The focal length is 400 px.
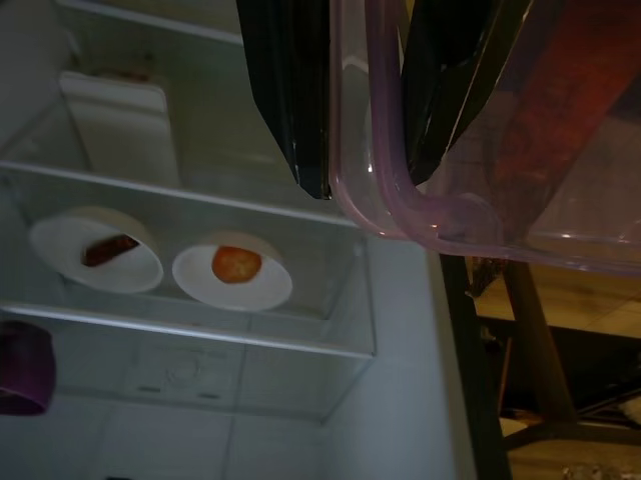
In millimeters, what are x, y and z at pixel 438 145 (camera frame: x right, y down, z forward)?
(25, -22, 81)

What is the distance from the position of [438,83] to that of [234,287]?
426 mm

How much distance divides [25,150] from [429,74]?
1.497 ft

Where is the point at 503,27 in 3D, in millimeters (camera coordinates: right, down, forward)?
(30, -36, 61)

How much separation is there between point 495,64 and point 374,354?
347mm

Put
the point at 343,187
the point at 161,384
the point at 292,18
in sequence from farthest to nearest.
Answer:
the point at 161,384, the point at 343,187, the point at 292,18

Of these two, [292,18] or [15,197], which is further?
[15,197]

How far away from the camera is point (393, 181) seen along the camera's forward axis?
0.088 m

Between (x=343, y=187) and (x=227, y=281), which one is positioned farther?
(x=227, y=281)

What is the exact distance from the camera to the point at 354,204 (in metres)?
0.095

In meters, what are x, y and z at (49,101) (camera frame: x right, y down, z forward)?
(-0.303, -0.169, 0.430)

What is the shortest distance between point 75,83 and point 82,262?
0.683 ft

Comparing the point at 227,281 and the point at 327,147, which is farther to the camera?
the point at 227,281

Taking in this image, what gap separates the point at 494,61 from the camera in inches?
2.58

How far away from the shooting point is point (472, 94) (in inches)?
2.77

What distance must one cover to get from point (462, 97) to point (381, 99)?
0.056 feet

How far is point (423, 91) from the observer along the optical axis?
72mm

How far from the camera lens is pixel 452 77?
67 millimetres

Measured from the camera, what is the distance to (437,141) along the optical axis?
0.261 feet

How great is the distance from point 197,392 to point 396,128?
56.9cm

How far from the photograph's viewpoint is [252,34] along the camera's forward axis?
6.7cm

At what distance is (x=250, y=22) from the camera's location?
6.5cm

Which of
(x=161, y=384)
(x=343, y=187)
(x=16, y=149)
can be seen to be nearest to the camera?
(x=343, y=187)
